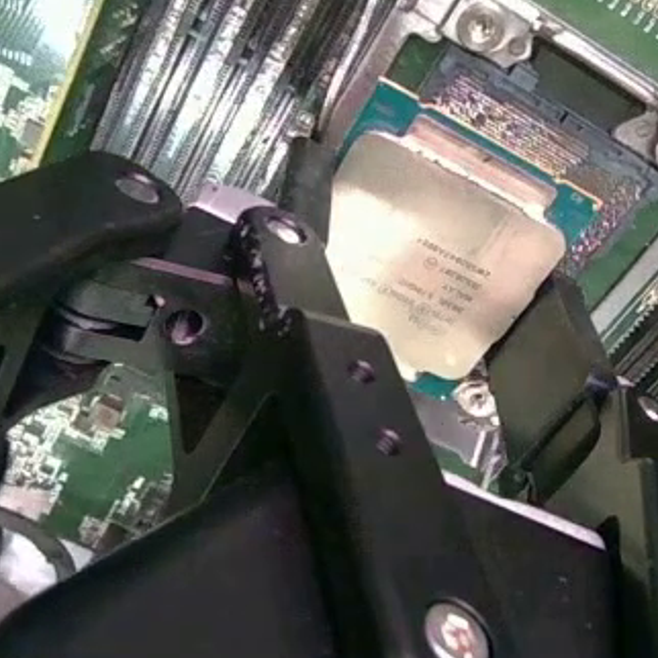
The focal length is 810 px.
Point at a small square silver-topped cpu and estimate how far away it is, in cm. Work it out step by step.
Pixel: (438, 262)
Edges: (336, 176), (517, 312)
Span in the image = √((517 - 336)² + (312 - 176)²) = 226 px
True span ≈ 4.3 cm
Distance from the camera = focal length × true span / span in the image = 810 × 4.3 / 226 = 15.4 cm
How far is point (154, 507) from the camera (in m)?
0.22
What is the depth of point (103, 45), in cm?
13.2
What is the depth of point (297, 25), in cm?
15.1
